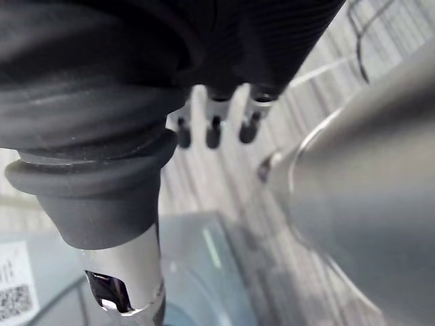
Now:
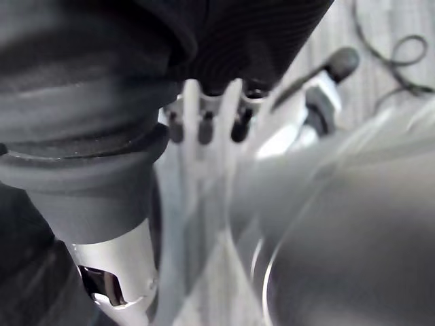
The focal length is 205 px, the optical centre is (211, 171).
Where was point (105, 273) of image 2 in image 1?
on the gripper
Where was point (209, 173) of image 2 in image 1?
[277, 263]
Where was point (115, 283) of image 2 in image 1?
on the gripper
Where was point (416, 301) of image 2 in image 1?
out of view
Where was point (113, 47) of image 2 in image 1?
on the gripper
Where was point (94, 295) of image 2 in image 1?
on the gripper
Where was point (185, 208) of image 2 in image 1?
[263, 305]
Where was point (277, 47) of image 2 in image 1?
on the gripper
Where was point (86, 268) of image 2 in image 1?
on the gripper
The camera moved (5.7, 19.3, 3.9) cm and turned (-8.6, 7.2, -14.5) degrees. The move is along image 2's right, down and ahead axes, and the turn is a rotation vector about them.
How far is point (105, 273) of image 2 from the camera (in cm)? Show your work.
Match in image 1: it moves with the camera, so can't triangulate
Estimated depth ~ 5.7 cm
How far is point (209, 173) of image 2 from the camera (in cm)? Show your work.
Match in image 1: (277, 263)
Lens distortion: small
Without the rotation = (277, 263) rotated by (8.6, -7.2, 14.5) degrees = (228, 236)
Parallax in y = 236 - 173 = 63 px
Pixels from centre = 236 - 171 = 65 px
Depth = (focal length * move down - pixels from centre * move ahead) / parallax = (205 * 19.3 - 65 * 3.9) / 63 = (3956.5 - 253.5) / 63 = 3703 / 63 = 58.8 cm
